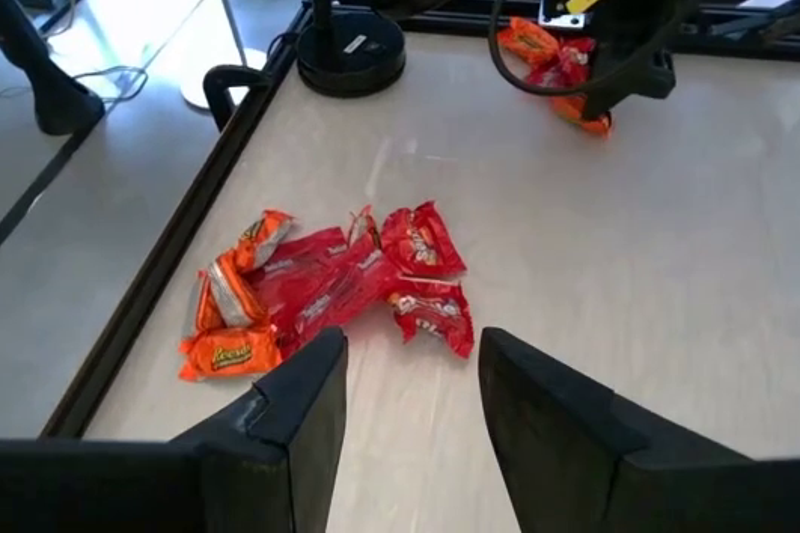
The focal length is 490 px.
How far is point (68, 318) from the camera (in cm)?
150.2
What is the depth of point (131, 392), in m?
0.373
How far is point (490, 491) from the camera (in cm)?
31.4
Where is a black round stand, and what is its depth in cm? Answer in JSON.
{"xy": [351, 53], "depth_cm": 55.1}
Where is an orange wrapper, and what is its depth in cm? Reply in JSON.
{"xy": [234, 351], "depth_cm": 36.6}
